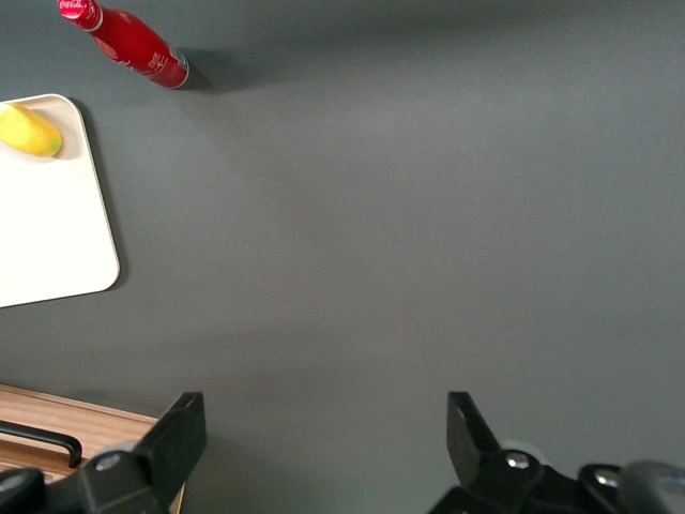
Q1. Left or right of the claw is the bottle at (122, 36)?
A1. Left, that's it.

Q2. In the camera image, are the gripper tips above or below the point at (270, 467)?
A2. In the camera image, the gripper tips are above the point at (270, 467).

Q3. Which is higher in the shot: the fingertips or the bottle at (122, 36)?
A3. The bottle at (122, 36) is higher in the shot.

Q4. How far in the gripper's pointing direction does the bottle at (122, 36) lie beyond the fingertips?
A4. It's 0.286m.

